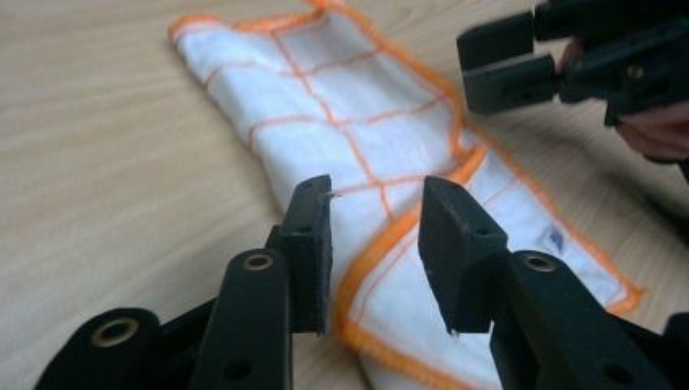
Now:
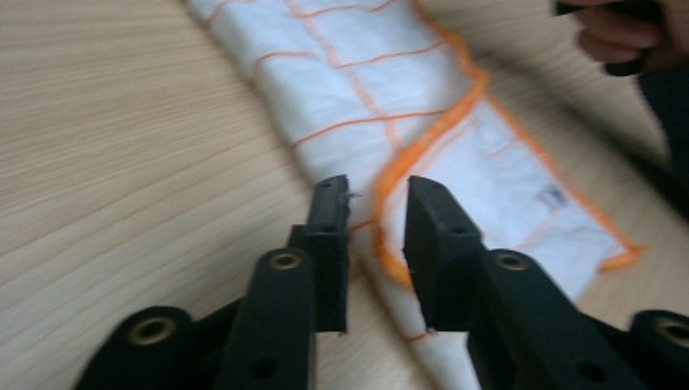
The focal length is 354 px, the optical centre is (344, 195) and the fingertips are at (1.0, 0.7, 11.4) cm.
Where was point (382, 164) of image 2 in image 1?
[374, 236]
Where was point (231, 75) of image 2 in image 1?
[228, 138]
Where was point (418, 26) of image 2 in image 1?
[415, 82]
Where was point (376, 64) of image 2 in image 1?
[373, 124]
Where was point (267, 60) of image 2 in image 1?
[261, 129]
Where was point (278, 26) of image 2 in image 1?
[274, 89]
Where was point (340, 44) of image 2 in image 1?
[337, 103]
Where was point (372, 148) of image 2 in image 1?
[367, 217]
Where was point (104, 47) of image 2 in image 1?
[105, 119]
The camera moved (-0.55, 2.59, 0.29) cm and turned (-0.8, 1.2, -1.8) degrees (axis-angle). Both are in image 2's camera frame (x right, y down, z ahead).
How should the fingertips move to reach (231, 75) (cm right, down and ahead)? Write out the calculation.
Same point in image 1: (228, 138)
Lens distortion: small
Corrected for the turn = (228, 138) rotated by (0.8, -1.2, 1.8) degrees = (221, 129)
Disparity in y = 129 − 75 = 54 px
Pixels from centre = 129 − 195 = -66 px
Depth = (focal length × move down − pixels from centre × move ahead) ÷ disparity = (354 × 2.59 − (-66) × 0.29) ÷ 54 = (916.86 − (-19.14)) ÷ 54 = 936 ÷ 54 = 17.3 cm
Right of the camera = (x − centre x) × depth ÷ focal length = (231 − 344) × 17.3 ÷ 354 = -5.5 cm
Down from the camera = (y − centre y) × depth ÷ focal length = (75 − 195) × 17.3 ÷ 354 = -5.9 cm
From the fingertips = (right, down, depth) − fingertips = (-5.5, -5.9, 17.3) − (1.0, 0.7, 11.4) = (-6.5, -6.6, 5.9) cm
Between the fingers? no
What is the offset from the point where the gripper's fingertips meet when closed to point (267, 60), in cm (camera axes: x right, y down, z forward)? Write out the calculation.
Same point in image 1: (261, 129)
Lens distortion: small
Corrected for the turn = (261, 129) rotated by (0.8, -1.2, 1.8) degrees = (255, 121)
Disparity in y = 121 − 60 = 61 px
Pixels from centre = 121 − 195 = -74 px
Depth = (focal length × move down − pixels from centre × move ahead) ÷ disparity = (354 × 2.59 − (-74) × 0.29) ÷ 61 = (916.86 − (-21.46)) ÷ 61 = 938.32 ÷ 61 = 15.4 cm
Right of the camera = (x − centre x) × depth ÷ focal length = (267 − 344) × 15.4 ÷ 354 = -3.3 cm
Down from the camera = (y − centre y) × depth ÷ focal length = (60 − 195) × 15.4 ÷ 354 = -5.9 cm
From the fingertips = (right, down, depth) − fingertips = (-3.3, -5.9, 15.4) − (1.0, 0.7, 11.4) = (-4.3, -6.6, 4.0) cm
Between the fingers? no
